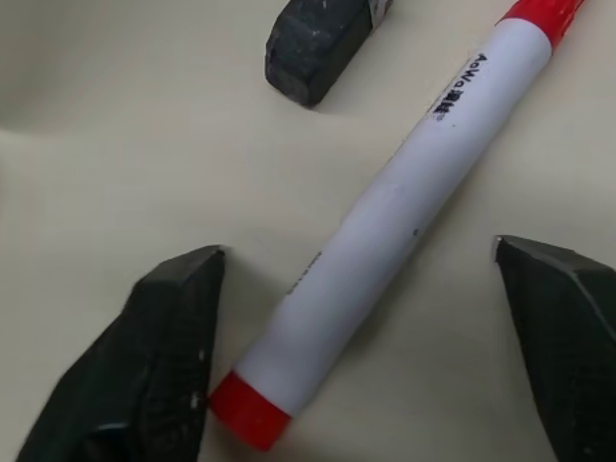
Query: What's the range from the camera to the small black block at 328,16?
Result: 9.9cm
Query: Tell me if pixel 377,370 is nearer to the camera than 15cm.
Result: yes
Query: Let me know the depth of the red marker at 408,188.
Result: 9.5cm
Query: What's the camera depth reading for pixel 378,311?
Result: 10.0cm
